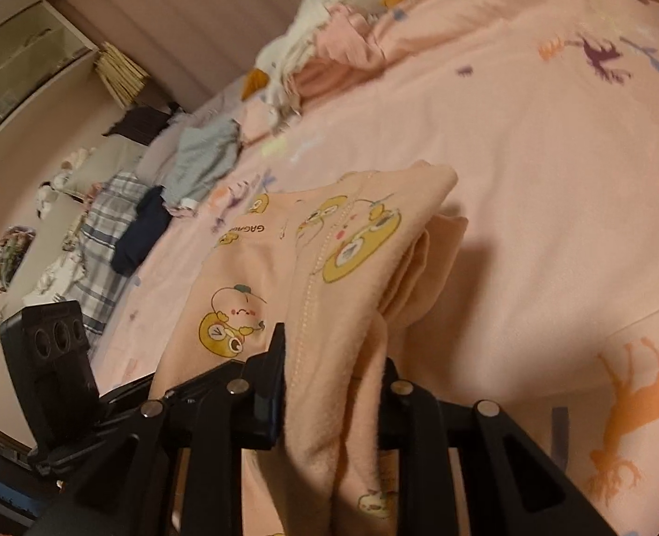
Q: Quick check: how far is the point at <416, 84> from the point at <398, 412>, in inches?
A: The distance is about 14.7 inches.
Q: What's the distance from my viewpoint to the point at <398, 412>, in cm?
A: The depth is 7.5 centimetres.
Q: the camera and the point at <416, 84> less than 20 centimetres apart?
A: no
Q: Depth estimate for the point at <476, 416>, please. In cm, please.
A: Roughly 6.5 centimetres from the viewpoint.
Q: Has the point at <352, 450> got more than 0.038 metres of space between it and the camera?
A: yes
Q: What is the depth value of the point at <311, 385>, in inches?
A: I'd estimate 3.0 inches.
